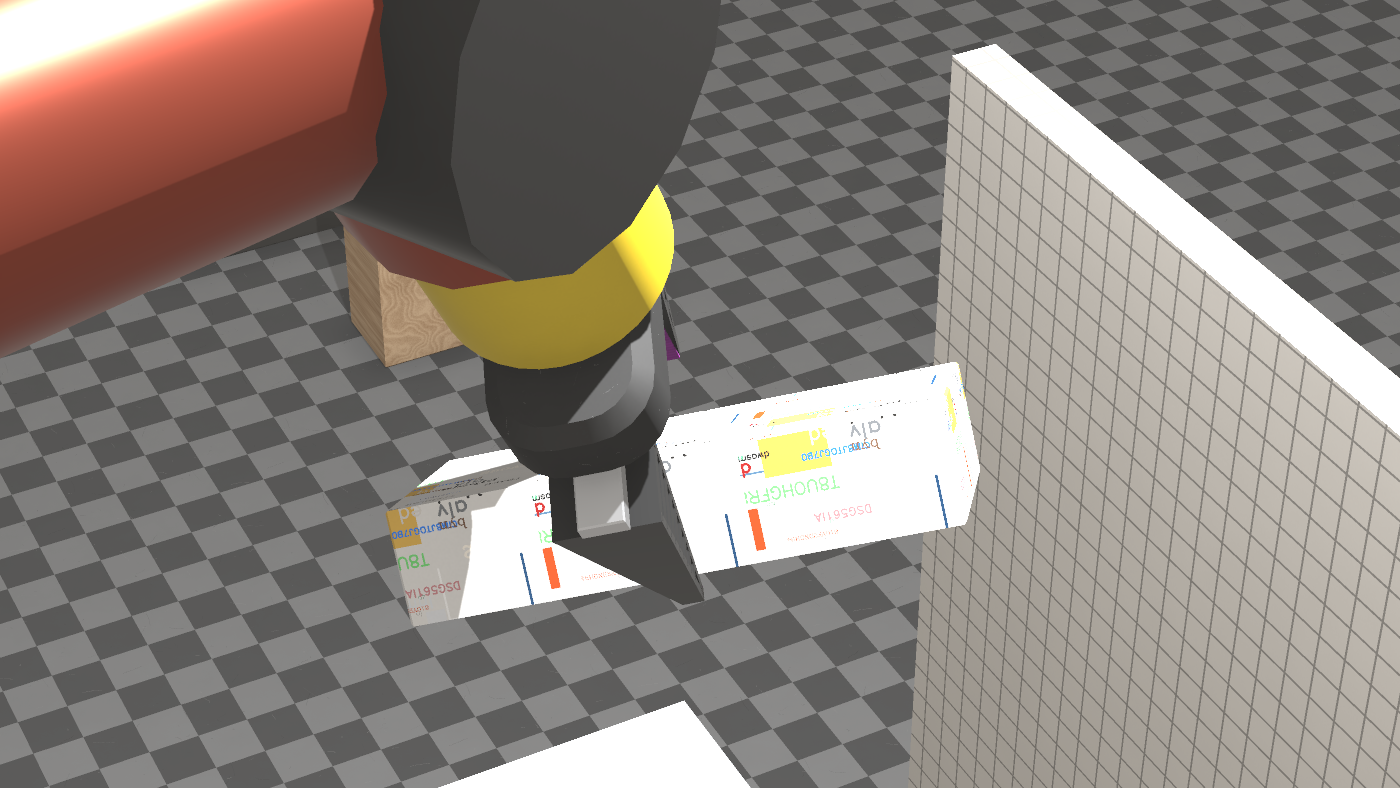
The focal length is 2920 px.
the spot at column 183, row 637 depth: 2.413 m
depth at the spot at column 538, row 342: 0.735 m
the box located at column 721, row 490 minus the spot at column 575, row 176 depth: 0.213 m
the spot at column 264, row 190 camera distance: 0.576 m
